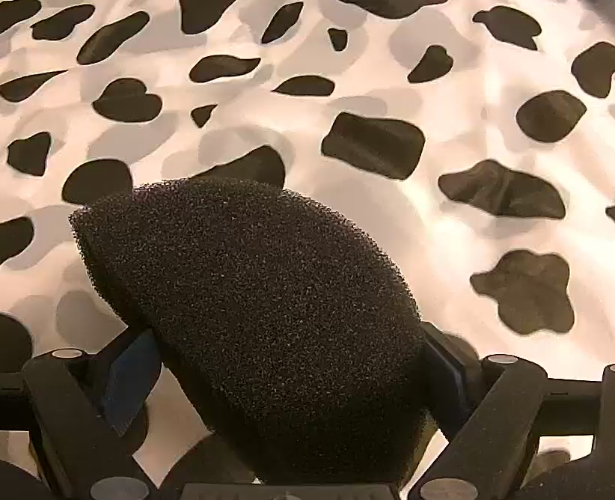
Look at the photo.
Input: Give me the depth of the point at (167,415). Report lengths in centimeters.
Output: 27.4cm.
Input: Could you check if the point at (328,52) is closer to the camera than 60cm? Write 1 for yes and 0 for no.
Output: 1
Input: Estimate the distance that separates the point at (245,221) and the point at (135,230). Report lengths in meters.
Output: 0.028m.
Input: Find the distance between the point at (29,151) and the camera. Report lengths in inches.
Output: 16.4in.
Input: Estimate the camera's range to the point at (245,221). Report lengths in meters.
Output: 0.134m.
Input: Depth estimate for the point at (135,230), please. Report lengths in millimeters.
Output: 135mm.
